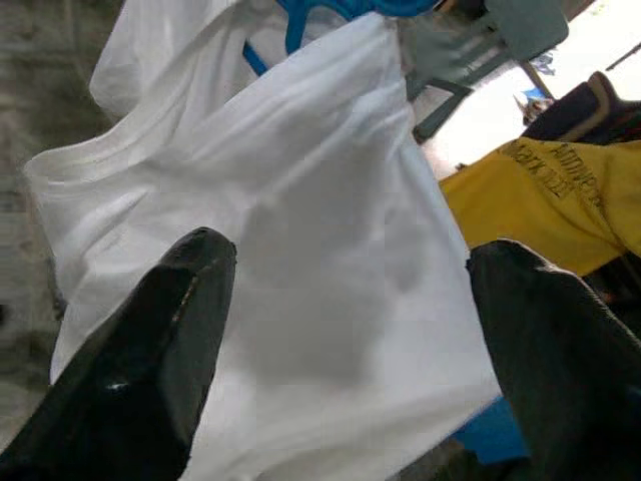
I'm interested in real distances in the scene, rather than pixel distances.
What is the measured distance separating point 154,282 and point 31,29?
1255mm

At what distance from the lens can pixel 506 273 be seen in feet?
0.273

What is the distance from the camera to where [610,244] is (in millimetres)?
659

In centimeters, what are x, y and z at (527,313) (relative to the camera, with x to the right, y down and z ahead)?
(3.9, 1.4, 7.6)

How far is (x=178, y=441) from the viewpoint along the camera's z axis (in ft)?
0.216

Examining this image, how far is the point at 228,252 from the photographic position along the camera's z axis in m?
0.096

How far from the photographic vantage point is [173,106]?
0.839 ft

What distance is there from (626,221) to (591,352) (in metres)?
0.690

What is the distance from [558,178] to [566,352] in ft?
2.004

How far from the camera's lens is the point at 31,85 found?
939 millimetres

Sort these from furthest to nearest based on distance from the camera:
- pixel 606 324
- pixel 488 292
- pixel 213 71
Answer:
pixel 213 71, pixel 488 292, pixel 606 324

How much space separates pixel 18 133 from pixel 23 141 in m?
0.020

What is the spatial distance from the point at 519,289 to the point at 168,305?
63 millimetres

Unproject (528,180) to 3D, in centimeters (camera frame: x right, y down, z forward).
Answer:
(30.5, -8.2, 59.5)

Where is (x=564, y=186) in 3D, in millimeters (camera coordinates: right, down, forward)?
(356, -73, 592)

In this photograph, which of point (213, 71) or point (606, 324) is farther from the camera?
point (213, 71)

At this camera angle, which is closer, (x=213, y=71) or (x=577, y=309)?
(x=577, y=309)

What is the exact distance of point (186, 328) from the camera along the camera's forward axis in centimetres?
6.7

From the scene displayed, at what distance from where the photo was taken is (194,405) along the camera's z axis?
0.071 metres

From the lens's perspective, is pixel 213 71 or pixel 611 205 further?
pixel 611 205

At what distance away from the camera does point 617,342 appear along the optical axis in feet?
0.202

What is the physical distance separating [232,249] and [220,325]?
20 mm

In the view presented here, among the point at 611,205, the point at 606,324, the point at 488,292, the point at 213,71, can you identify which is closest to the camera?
the point at 606,324
